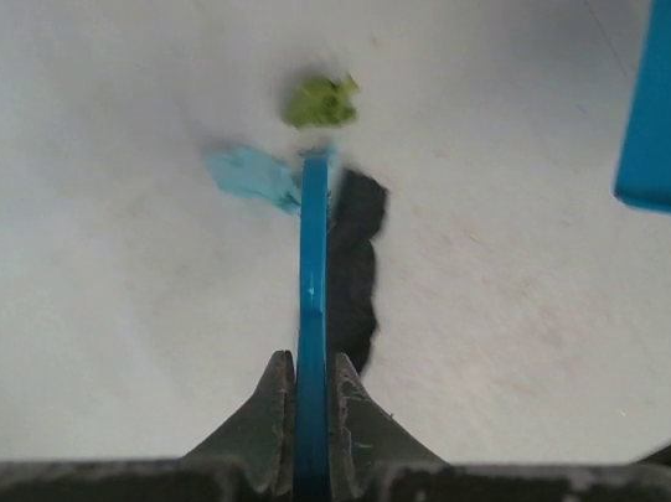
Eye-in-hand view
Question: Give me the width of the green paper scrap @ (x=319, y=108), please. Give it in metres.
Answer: 0.04

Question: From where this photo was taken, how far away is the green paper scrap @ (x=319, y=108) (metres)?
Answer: 0.31

